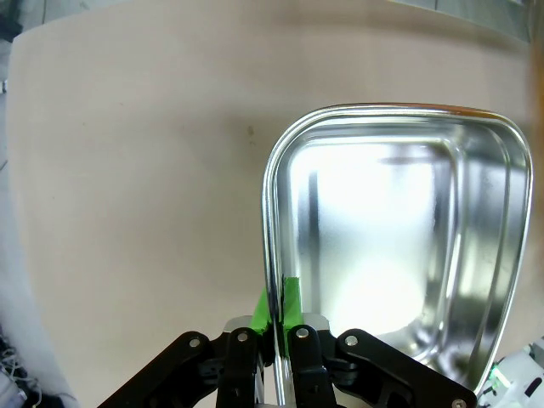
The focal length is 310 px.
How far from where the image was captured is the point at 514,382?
547mm

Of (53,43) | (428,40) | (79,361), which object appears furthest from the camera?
(79,361)

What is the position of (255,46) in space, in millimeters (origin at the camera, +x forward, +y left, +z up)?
(291, 24, 185)

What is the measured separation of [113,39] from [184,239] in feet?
0.803

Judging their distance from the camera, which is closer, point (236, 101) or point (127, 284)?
point (236, 101)

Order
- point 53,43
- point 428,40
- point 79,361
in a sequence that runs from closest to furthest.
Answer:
point 53,43 < point 428,40 < point 79,361

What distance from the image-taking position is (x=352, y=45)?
0.995 ft

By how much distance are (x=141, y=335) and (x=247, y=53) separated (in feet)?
1.175

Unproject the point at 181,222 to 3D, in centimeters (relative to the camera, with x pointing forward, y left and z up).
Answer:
(32.4, 10.6, -0.3)

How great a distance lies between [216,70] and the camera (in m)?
0.292

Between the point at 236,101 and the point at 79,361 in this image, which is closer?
the point at 236,101

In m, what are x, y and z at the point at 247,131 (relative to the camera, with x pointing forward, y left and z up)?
(0.312, 0.032, 0.093)

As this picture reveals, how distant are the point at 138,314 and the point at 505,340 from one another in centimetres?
63.9

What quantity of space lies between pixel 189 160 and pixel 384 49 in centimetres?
25.8

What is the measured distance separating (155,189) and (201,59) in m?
0.147

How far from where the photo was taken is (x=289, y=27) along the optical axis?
29.1 centimetres

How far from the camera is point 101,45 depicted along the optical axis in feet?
0.871

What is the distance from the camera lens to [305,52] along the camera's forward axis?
0.982 feet

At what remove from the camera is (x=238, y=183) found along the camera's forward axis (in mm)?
323

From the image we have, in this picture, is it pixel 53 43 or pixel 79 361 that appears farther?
pixel 79 361

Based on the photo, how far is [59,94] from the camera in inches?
10.63

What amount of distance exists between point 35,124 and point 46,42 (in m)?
0.104

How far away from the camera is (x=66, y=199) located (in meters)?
0.298
